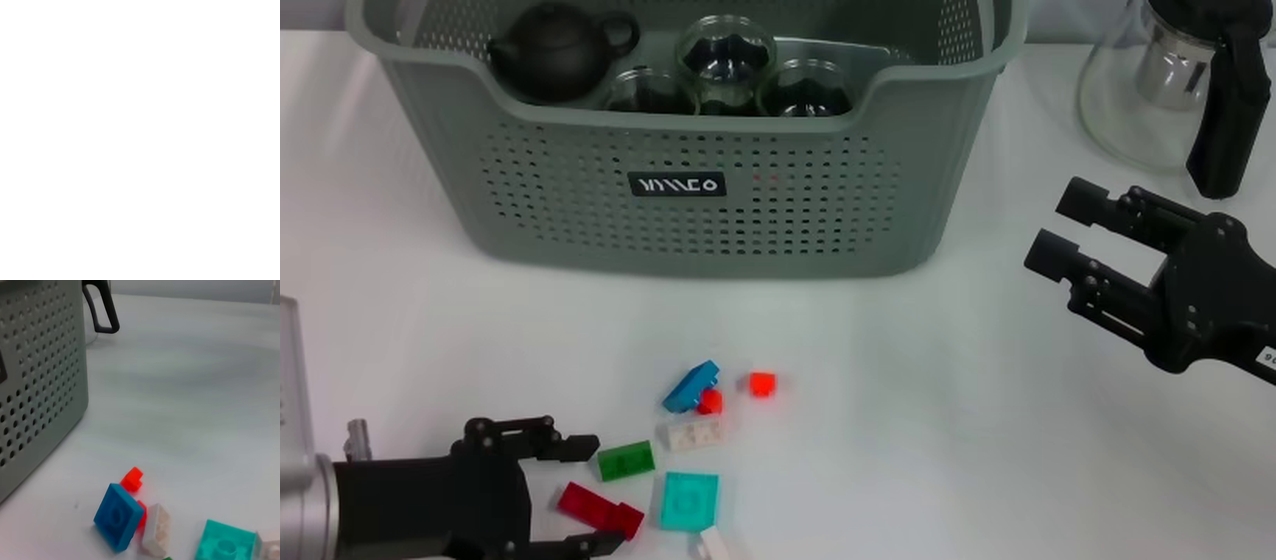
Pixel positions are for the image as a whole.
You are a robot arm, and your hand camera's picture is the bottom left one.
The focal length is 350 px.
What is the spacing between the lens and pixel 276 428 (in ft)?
1.174

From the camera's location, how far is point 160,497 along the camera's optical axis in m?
0.277

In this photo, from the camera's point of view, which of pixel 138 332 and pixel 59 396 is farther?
pixel 138 332

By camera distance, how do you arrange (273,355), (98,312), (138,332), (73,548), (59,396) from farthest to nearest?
(98,312), (138,332), (273,355), (59,396), (73,548)

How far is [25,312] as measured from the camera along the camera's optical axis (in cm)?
24.9

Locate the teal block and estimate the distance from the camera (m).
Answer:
[224,542], 0.228 m

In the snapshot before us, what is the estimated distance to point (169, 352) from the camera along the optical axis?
21.29 inches

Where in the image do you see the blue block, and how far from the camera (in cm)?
(118, 516), 23.7 cm

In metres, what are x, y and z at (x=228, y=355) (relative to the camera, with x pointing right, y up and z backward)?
(0.129, 0.094, -0.523)

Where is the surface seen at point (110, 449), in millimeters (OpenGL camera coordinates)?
(-28, -28, -330)

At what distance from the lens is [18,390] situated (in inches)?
10.08

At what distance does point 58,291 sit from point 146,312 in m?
0.469

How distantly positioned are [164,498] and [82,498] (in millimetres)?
64

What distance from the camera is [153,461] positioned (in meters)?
0.315

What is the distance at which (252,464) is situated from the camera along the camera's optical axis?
12.20 inches

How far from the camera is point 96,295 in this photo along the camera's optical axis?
2.802 ft

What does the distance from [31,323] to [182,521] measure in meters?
0.181

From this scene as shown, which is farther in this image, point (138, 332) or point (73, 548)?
point (138, 332)

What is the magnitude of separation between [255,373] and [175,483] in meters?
0.242
